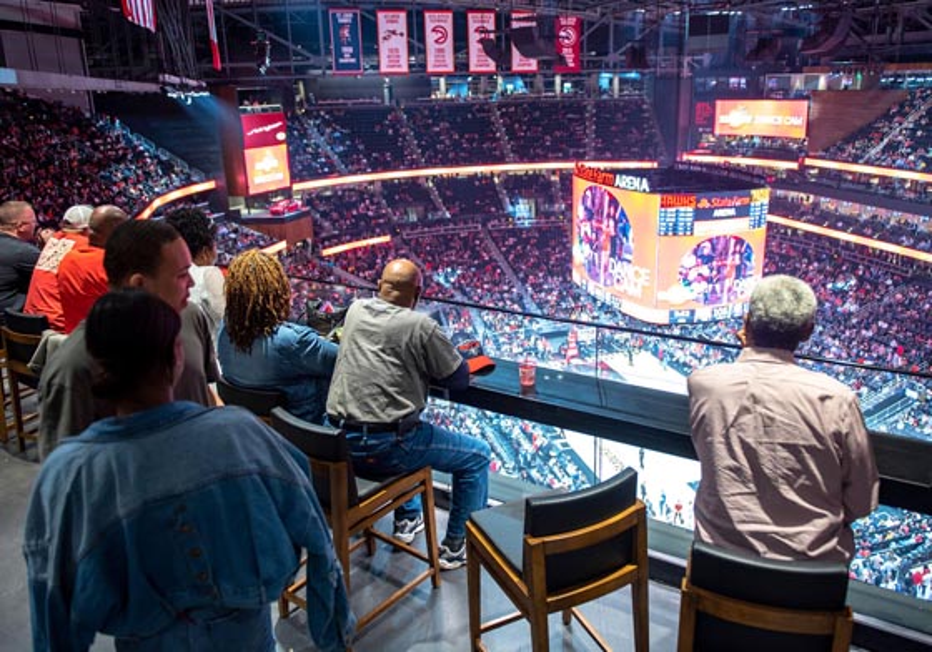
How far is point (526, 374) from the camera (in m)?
3.47
